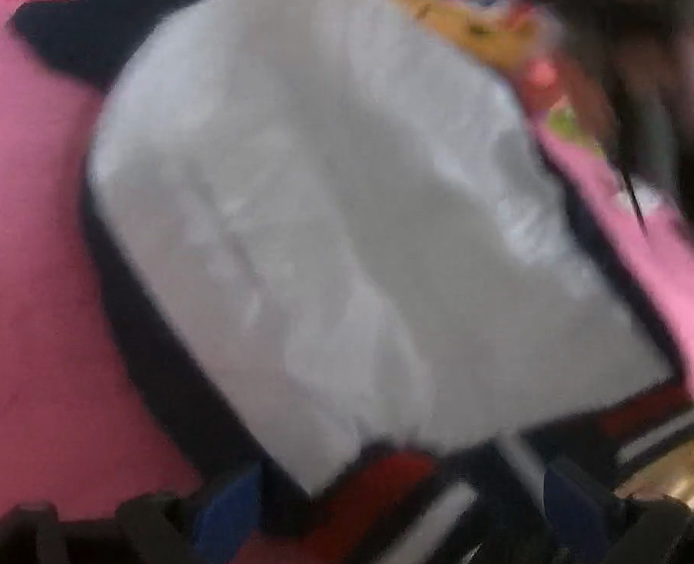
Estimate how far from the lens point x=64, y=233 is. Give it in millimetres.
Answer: 262
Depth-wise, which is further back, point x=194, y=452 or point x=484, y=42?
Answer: point x=484, y=42
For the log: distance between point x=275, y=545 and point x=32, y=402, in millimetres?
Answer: 108
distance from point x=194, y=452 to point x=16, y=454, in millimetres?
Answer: 70
